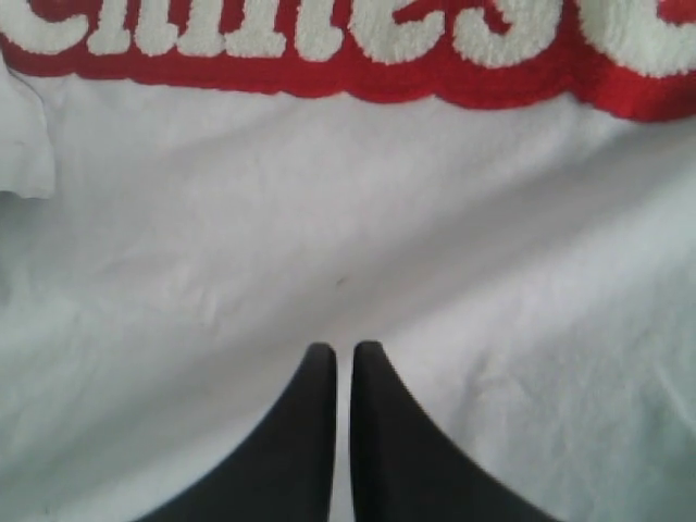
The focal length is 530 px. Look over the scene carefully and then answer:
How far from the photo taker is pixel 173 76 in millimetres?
220

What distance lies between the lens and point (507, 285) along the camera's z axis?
155 millimetres

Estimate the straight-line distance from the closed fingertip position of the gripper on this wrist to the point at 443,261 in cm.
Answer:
6.1

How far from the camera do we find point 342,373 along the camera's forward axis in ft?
0.336

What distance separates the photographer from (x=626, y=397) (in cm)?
14.1

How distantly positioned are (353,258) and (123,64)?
0.137 m

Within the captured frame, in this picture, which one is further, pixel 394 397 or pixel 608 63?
pixel 608 63

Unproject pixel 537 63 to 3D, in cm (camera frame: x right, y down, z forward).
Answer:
(5.4, -4.9, 15.1)

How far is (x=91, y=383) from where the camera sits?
229mm

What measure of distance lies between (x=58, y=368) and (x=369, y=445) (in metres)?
0.208

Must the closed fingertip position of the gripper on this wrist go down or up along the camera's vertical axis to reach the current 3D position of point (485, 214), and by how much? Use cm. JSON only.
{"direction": "up", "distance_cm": 3.9}

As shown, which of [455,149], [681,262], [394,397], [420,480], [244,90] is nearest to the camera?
[420,480]

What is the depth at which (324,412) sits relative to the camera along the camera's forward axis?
0.282ft

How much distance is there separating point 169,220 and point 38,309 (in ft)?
0.274

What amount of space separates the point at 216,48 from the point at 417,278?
0.398 feet

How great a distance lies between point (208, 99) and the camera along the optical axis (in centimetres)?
21.2

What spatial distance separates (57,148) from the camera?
24.6cm

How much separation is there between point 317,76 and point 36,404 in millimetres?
191

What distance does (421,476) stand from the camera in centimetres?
6.9

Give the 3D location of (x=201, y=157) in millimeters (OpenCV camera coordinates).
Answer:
(-57, -33, 212)

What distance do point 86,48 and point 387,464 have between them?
9.32 inches

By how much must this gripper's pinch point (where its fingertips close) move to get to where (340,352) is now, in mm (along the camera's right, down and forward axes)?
(-1, -9, -11)

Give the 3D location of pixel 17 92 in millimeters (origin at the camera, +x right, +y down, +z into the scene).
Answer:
(-154, -69, 253)

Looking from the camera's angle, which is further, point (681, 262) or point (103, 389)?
point (103, 389)

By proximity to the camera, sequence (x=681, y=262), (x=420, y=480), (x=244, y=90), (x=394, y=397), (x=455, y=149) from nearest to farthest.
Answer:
(x=420, y=480) → (x=394, y=397) → (x=681, y=262) → (x=455, y=149) → (x=244, y=90)

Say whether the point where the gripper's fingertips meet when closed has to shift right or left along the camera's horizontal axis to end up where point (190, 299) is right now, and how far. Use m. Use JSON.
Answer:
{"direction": "left", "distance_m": 0.060}

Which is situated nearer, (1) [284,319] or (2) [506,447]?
(2) [506,447]
